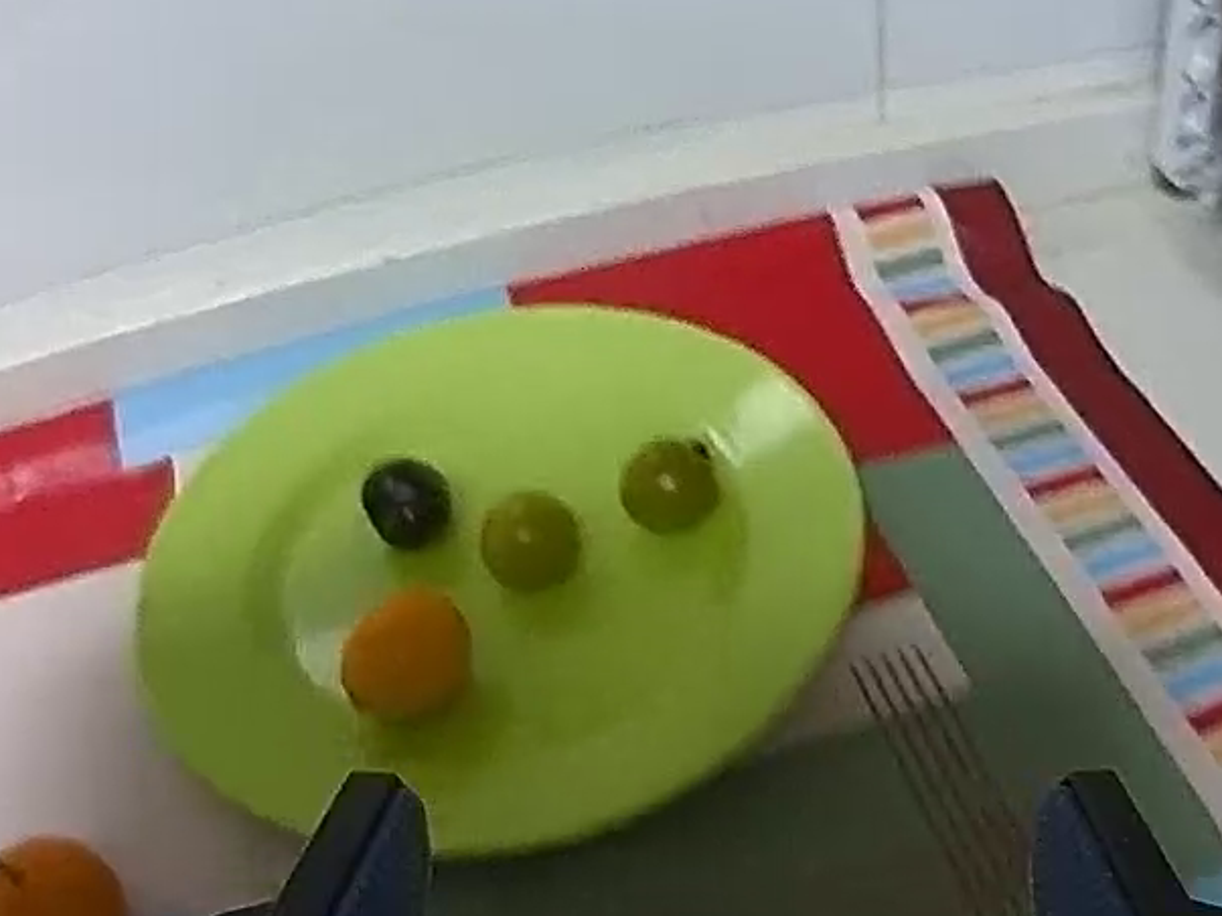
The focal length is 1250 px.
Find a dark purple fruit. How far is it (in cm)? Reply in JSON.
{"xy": [402, 495], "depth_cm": 36.2}
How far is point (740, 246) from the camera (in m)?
0.464
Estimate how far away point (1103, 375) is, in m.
0.420
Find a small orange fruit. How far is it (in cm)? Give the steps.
Position in the image: (412, 651)
Opposite edges: (364, 614), (453, 702)
Size in the image = sqrt((453 - 364)^2 + (702 - 614)^2) = 125 px
Real size: about 3.3 cm
Distance = focal length * real size / size in the image = 1250 * 3.3 / 125 = 33.0 cm
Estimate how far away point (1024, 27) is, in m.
0.468
